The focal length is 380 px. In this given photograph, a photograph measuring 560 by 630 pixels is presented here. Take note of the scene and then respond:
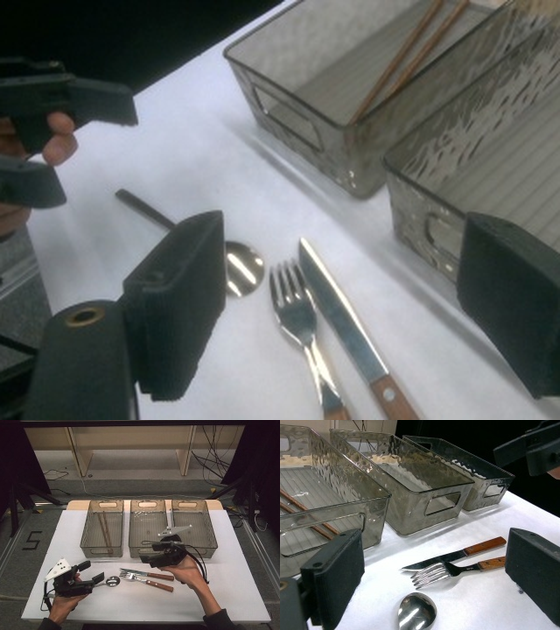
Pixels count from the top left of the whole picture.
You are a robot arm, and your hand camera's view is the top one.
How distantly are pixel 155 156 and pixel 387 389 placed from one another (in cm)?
29.7

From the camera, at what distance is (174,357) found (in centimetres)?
6.8

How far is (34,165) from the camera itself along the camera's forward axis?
17.5cm

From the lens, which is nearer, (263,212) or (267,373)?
(267,373)

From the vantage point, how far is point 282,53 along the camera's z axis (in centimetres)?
34.8

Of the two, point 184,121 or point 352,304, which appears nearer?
point 352,304

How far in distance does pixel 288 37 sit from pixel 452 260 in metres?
0.244

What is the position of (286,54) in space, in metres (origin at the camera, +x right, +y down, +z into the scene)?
(0.006, -0.143, 0.350)

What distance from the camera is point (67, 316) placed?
6.6cm

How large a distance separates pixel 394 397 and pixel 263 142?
0.235 meters

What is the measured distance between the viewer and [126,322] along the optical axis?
66mm

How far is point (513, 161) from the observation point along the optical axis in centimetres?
26.1

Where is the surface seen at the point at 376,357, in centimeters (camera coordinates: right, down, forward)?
(5.6, 8.5, 21.4)

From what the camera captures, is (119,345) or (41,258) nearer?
(119,345)

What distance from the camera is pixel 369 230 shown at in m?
0.267

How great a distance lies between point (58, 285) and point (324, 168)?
23.7 centimetres

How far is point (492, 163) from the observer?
265 millimetres
